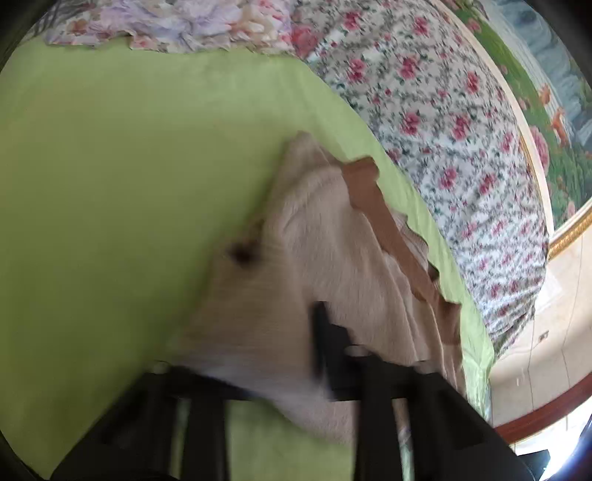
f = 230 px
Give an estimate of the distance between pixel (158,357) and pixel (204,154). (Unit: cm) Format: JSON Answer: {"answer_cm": 13.6}
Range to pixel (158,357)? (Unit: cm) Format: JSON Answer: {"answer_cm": 8.2}
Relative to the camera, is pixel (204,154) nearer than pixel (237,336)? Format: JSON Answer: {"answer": false}
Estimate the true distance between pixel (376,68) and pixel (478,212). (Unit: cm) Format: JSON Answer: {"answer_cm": 40.1}
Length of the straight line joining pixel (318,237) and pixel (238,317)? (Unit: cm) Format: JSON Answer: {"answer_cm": 8.4}
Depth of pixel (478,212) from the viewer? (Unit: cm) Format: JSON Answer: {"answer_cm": 41.3}
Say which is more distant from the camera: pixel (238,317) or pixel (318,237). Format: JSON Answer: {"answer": "pixel (318,237)"}
